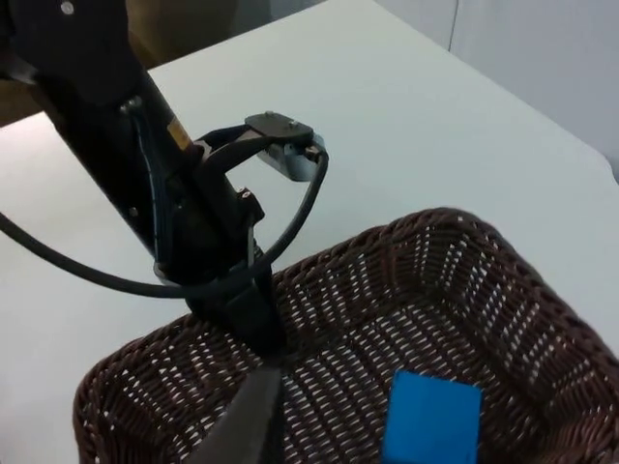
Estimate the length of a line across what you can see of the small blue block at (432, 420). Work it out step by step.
Physical size ≈ 5.3 cm
Edges: (387, 417), (478, 424)
Size in pixels = √((478 − 387)² + (424 − 417)²) = 91 px
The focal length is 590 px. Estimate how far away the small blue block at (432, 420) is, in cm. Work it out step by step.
Distance from the camera = focal length × physical size ÷ size in pixels = 590 × 5.3 ÷ 91 = 34.4 cm
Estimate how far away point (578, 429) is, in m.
0.378
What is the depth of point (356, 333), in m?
0.503
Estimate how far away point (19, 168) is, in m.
0.707
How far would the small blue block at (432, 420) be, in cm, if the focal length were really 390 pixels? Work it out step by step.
Distance from the camera = focal length × physical size ÷ size in pixels = 390 × 5.3 ÷ 91 = 22.7 cm
